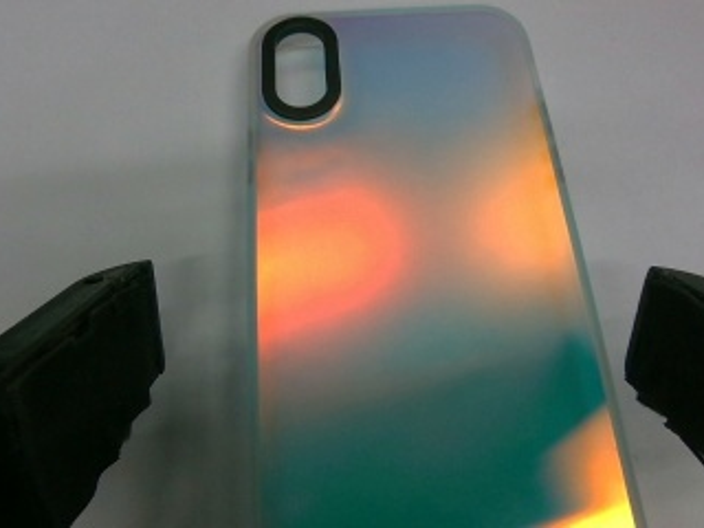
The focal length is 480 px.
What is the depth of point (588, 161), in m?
0.12
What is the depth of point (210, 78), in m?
0.13
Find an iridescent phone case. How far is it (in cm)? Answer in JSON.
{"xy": [436, 401], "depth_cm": 10.1}
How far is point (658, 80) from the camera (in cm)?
13.4
